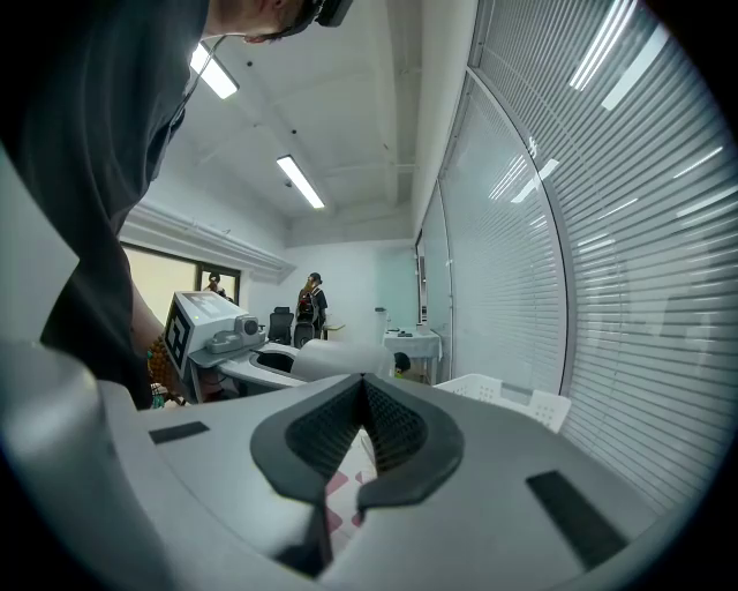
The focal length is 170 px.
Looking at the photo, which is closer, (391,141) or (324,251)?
(391,141)

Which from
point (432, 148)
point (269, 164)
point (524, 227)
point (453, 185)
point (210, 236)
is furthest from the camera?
point (269, 164)

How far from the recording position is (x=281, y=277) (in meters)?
4.07

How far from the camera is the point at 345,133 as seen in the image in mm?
2015

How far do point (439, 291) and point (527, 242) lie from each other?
1.39m

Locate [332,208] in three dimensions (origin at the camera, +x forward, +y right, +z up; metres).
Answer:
(3.830, -0.834, 1.950)

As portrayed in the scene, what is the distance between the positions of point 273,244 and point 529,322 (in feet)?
14.74

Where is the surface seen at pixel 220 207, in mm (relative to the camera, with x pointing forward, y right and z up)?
(2272, -2504, 1432)

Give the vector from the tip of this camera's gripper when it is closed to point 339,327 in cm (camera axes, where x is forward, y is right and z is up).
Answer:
(340.0, -58.0, -68.0)

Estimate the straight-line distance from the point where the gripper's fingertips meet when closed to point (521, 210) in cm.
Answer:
85.0

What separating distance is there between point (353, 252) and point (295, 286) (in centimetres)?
159.7

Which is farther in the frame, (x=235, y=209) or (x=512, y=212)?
(x=235, y=209)

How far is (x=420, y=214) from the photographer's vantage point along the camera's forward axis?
8.834 feet

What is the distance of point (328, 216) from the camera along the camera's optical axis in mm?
4088

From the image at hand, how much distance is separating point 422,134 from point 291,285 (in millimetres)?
3907

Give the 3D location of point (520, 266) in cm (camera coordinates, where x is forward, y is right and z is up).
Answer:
(58.6, 63.2, 10.5)

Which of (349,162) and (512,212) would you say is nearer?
(512,212)

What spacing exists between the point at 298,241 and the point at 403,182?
9.252 feet

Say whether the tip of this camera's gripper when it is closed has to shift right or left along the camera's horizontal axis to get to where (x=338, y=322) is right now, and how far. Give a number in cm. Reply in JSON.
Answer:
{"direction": "left", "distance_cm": 64.0}

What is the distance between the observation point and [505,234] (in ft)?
2.21

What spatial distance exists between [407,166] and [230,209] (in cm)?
326.7

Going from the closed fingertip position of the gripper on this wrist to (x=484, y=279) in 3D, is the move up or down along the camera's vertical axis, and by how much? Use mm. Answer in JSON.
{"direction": "up", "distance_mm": 120}

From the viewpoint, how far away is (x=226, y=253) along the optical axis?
2.52 m

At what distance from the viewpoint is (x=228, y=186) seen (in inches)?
91.63

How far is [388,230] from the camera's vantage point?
3.84 meters

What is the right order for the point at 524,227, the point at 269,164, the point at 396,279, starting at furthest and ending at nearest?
the point at 396,279, the point at 269,164, the point at 524,227

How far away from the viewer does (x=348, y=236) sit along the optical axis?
3.94 m
